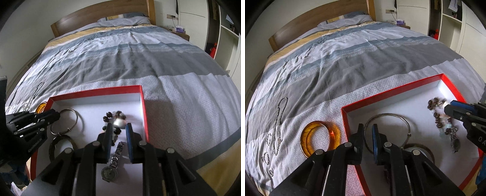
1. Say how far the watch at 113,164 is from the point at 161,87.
6.6 in
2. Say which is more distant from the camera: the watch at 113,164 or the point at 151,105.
the point at 151,105
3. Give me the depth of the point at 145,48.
12.4 in
